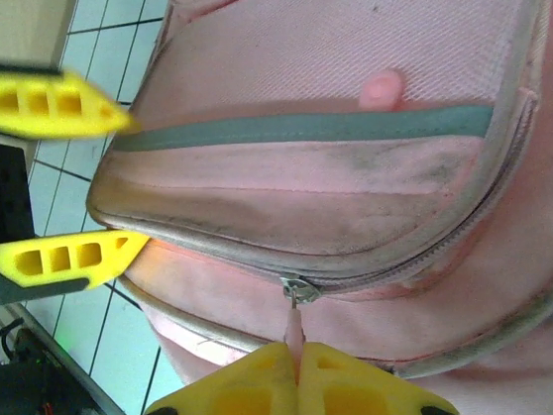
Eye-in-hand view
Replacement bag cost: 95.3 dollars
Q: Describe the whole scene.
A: Yellow gripper fingers are holding the pull of a zip on a worn pink fabric bag with grey-green trim. Two more yellow gripper fingers reach in from the left, and a fingertip shows near the top of the bag. Pale tiles with dark lines between them are visible in the background.
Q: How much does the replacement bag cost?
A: The replacement bag costs 95.3 dollars.
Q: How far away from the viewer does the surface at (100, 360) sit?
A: about 409 mm
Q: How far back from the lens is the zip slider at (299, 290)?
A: about 120 mm
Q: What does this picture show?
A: It shows yellow gripper fingers pinching the zip pull of a dirty pink bag.
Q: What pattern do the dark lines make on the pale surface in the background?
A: A tile grid
